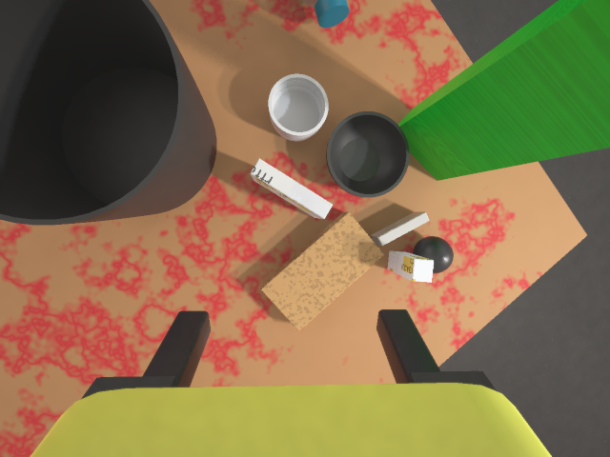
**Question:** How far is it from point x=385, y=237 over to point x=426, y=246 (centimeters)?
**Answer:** 4.2

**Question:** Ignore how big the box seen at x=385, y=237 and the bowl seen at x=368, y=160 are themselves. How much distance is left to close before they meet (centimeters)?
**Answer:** 3.7

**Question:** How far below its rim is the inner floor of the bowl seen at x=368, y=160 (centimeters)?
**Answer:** 2.8

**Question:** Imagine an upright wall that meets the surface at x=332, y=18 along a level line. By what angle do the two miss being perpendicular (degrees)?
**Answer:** 90

